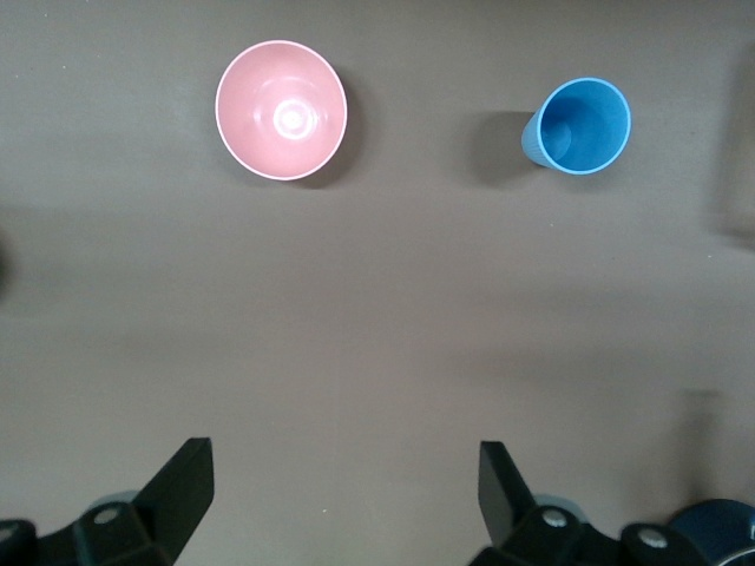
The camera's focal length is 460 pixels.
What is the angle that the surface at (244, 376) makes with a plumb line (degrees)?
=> ~90 deg
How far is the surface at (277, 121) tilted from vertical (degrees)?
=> ~80 deg
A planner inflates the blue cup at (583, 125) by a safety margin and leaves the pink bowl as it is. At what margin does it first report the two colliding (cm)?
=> ~17.8 centimetres
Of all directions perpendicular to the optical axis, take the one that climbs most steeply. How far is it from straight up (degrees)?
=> ~78 deg
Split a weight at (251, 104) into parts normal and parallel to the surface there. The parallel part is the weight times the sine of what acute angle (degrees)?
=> ~41 deg
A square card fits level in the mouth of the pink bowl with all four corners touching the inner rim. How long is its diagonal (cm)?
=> ~12.5 centimetres
